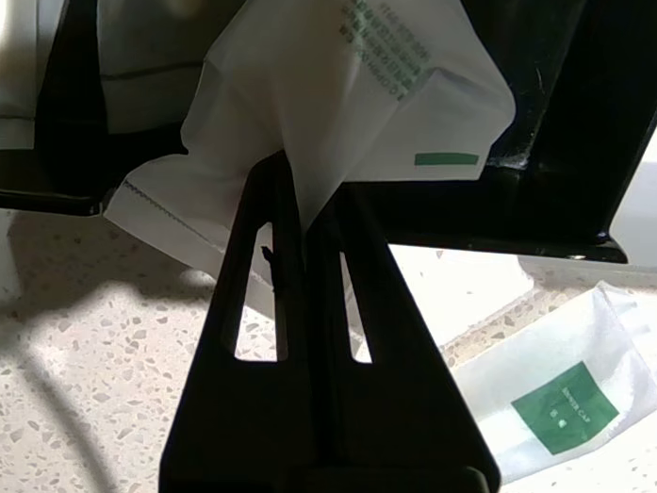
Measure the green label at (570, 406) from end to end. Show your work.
Real size: about 2.7 cm
Edges: (534, 433), (598, 387)
Apparent size = sqrt((598 - 534)^2 + (433 - 387)^2) = 79 px
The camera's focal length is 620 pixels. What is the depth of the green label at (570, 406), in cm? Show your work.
Depth = focal length * real size / apparent size = 620 * 2.7 / 79 = 21.2 cm
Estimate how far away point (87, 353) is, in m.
0.227
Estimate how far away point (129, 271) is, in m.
0.212
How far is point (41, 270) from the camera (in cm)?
21.1
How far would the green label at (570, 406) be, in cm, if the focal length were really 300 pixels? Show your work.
Depth = focal length * real size / apparent size = 300 * 2.7 / 79 = 10.3 cm
